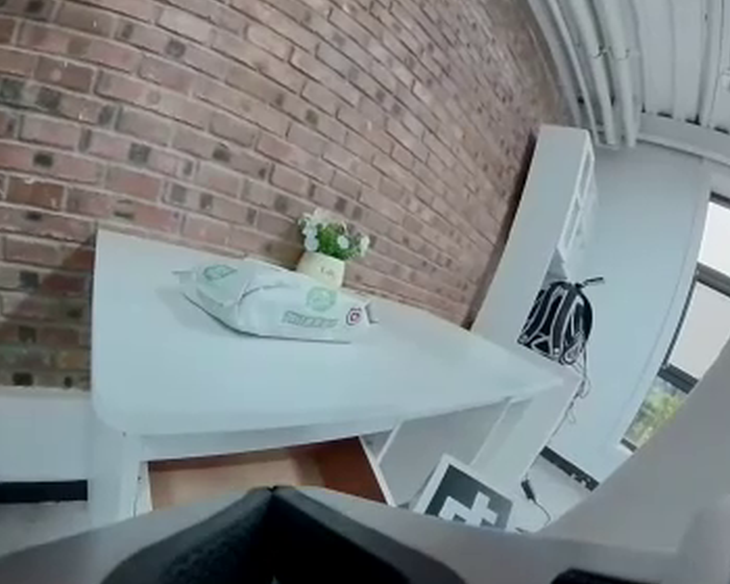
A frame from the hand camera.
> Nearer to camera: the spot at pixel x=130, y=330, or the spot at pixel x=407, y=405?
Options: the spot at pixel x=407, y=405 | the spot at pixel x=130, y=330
the spot at pixel x=130, y=330
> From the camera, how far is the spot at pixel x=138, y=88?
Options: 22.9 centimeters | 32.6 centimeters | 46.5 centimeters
46.5 centimeters
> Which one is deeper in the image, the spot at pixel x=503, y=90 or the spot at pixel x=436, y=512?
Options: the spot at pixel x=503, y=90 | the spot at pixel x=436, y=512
the spot at pixel x=503, y=90
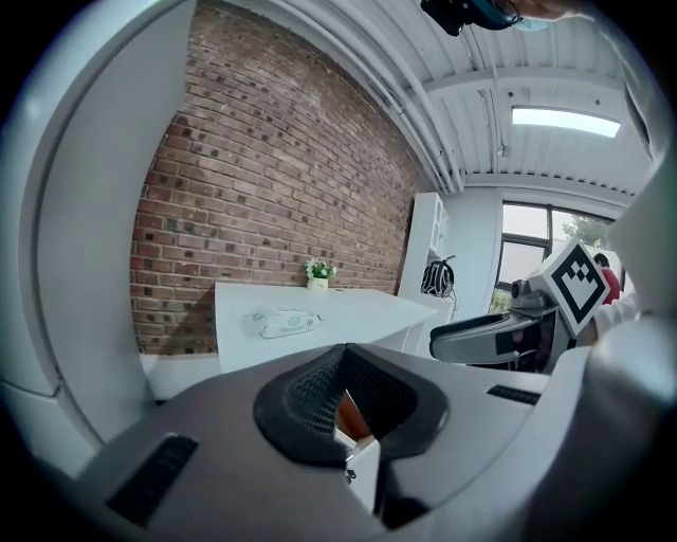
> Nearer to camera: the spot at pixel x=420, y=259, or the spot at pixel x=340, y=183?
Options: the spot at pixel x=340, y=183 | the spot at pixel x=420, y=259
the spot at pixel x=340, y=183
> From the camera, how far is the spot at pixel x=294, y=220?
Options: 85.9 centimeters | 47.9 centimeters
85.9 centimeters
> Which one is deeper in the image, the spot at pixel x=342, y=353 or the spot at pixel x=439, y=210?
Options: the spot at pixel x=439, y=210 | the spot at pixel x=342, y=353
the spot at pixel x=439, y=210
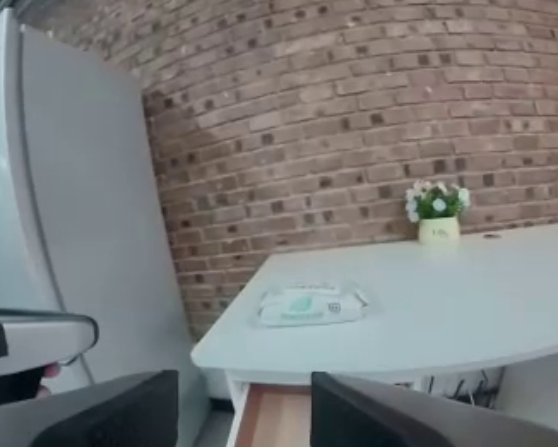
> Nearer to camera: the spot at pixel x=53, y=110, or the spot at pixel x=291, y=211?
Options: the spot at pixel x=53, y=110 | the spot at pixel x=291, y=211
the spot at pixel x=53, y=110
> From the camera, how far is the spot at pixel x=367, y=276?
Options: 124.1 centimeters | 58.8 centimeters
58.8 centimeters
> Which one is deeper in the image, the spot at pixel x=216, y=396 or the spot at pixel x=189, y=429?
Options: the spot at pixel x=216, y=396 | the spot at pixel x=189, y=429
the spot at pixel x=216, y=396
